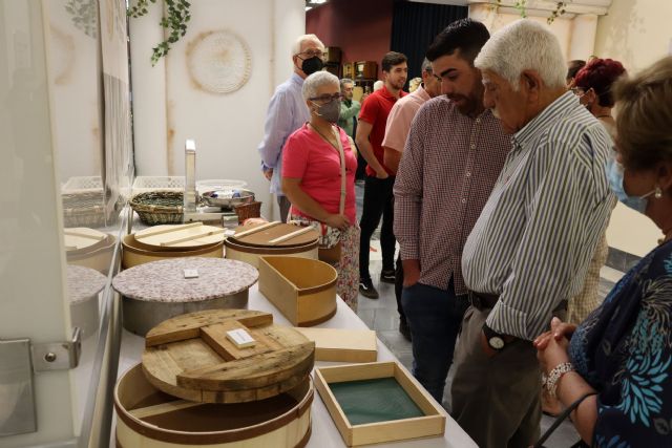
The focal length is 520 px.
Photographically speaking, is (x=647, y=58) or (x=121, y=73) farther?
(x=647, y=58)

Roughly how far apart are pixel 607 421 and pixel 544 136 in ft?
2.37

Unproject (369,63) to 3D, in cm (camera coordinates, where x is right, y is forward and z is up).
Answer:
(63, 995, 306)

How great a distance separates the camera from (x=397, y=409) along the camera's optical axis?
1.07 m

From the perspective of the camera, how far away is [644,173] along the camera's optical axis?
905 millimetres

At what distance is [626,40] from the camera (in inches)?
220

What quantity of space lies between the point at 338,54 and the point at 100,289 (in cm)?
1116

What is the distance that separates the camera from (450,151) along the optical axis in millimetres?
1823

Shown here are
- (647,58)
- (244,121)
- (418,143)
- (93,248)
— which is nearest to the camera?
(93,248)

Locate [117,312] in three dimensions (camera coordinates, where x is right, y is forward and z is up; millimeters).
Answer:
(-619, 1479, -250)

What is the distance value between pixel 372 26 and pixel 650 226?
256 inches

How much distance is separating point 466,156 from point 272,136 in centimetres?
177

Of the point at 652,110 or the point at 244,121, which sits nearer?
the point at 652,110

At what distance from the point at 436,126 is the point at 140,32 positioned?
294 cm

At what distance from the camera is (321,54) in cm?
346

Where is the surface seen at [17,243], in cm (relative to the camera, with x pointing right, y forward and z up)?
(-40, 66, -3)

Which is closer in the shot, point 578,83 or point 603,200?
point 603,200

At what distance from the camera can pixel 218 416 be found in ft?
3.03

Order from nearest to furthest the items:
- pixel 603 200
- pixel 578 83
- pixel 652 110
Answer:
pixel 652 110 → pixel 603 200 → pixel 578 83

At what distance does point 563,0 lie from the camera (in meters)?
5.72

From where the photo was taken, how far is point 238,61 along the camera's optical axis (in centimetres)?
429

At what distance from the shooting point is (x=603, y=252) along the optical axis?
260cm

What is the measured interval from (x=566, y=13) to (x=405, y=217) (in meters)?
5.32
